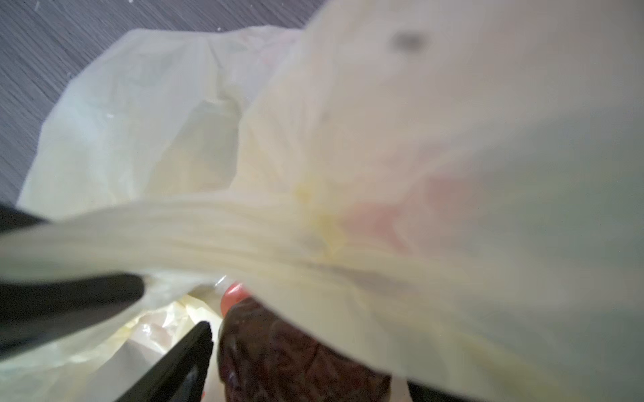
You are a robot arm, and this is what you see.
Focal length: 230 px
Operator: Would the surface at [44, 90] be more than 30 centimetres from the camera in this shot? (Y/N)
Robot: N
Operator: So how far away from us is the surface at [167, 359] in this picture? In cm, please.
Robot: 7.0 centimetres
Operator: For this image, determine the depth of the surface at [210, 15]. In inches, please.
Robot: 5.9 inches
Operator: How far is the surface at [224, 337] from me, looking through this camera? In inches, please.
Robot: 3.2 inches
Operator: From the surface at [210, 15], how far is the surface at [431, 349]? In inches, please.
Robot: 8.4 inches
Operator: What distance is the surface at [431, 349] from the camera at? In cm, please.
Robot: 8.5 centimetres
